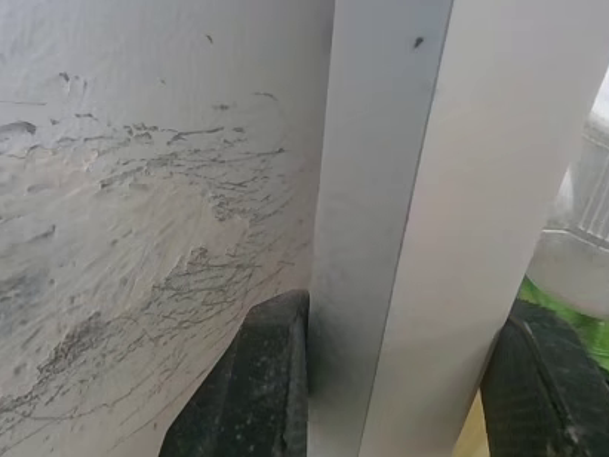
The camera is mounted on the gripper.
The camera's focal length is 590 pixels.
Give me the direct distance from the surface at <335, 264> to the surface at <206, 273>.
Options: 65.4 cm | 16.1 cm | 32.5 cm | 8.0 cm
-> 8.0 cm
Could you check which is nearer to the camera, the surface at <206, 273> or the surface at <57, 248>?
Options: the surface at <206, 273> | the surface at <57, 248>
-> the surface at <57, 248>
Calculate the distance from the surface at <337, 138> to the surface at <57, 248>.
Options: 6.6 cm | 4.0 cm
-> 6.6 cm
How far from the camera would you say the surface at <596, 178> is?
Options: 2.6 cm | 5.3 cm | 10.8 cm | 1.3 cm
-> 10.8 cm
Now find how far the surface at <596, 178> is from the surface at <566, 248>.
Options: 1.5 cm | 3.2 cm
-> 1.5 cm
